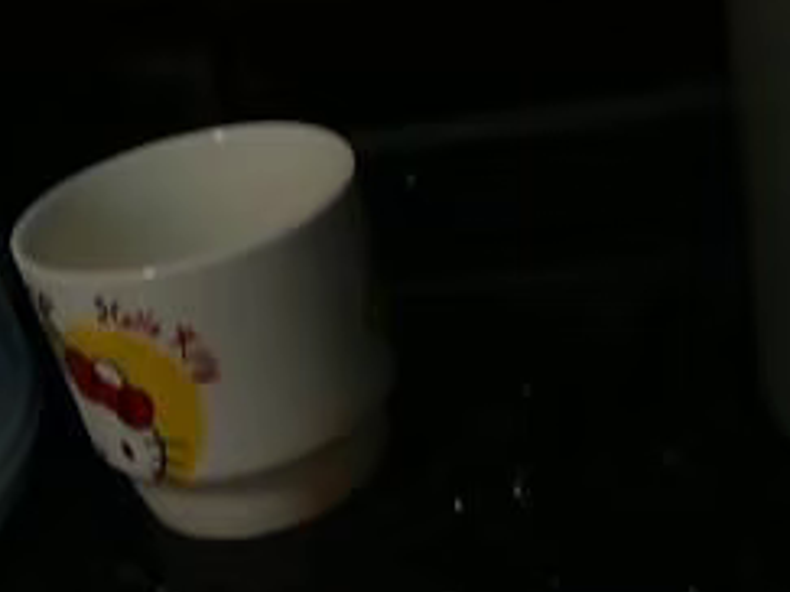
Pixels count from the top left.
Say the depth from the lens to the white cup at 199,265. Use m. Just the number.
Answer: 0.304
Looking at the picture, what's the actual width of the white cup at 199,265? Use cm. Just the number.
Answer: 7.9
